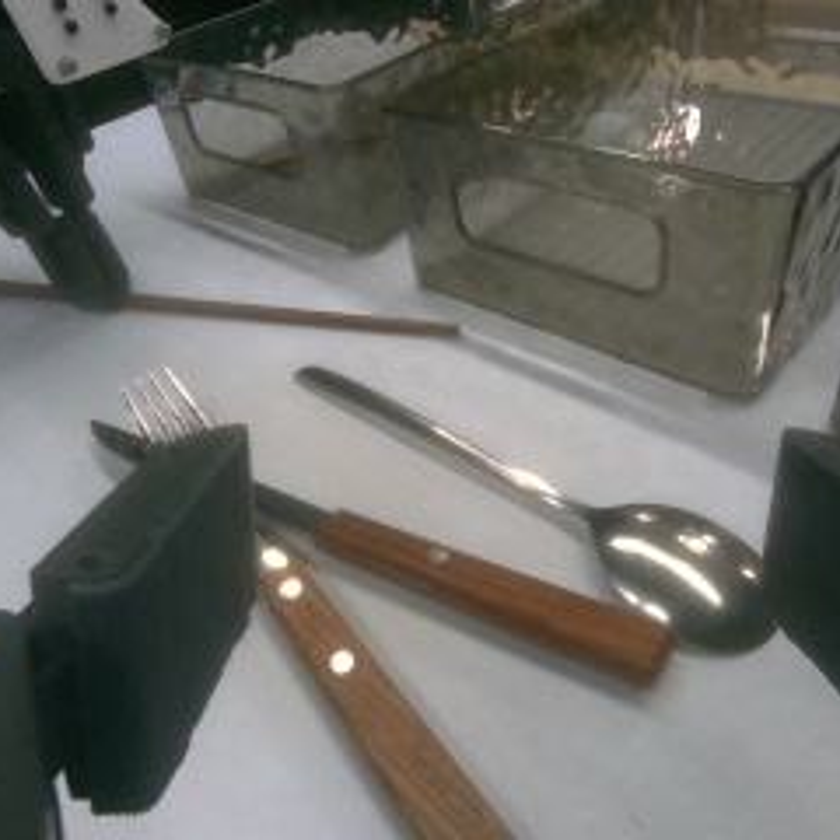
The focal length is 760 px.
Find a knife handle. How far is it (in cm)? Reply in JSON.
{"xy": [586, 628], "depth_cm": 18.1}
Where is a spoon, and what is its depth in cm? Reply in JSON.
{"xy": [680, 565], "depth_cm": 20.5}
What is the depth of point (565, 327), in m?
0.278
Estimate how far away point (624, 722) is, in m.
0.176
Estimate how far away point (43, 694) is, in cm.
6.3
